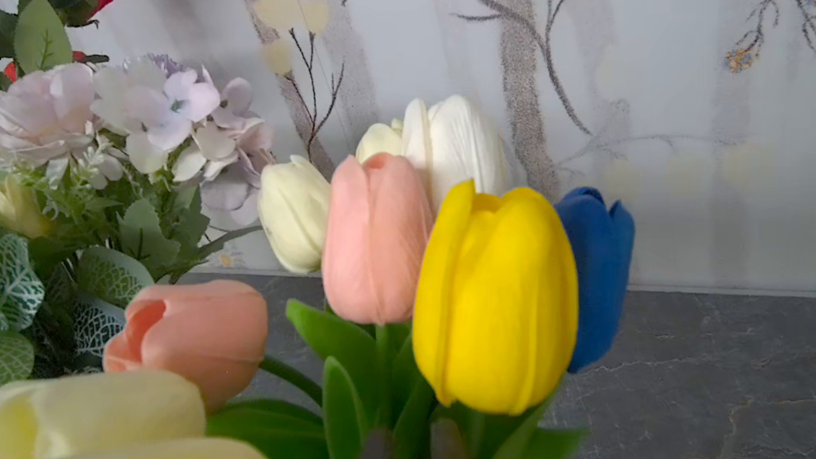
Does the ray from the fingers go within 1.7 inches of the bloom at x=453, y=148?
yes
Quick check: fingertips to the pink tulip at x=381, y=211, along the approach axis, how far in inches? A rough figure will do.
2 inches forward.
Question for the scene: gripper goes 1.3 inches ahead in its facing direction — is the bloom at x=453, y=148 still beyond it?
yes
